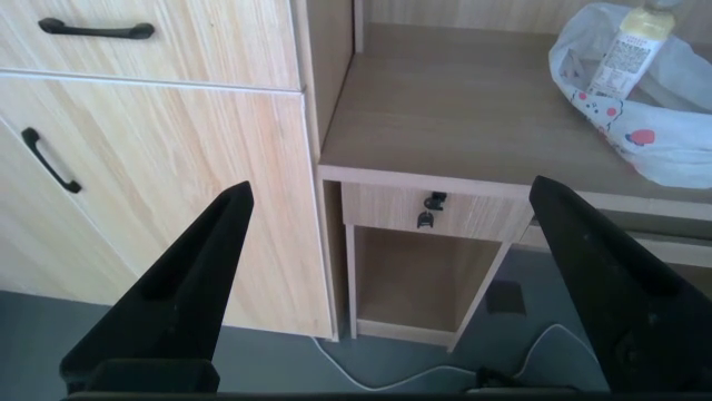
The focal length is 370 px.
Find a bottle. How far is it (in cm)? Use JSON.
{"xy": [649, 21], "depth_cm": 47.8}
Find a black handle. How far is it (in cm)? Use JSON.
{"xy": [30, 137], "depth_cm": 49.6}
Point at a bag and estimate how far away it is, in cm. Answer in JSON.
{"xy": [659, 134], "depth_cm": 44.4}
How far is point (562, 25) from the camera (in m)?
0.712
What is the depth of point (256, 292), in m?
0.788
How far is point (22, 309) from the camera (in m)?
1.030
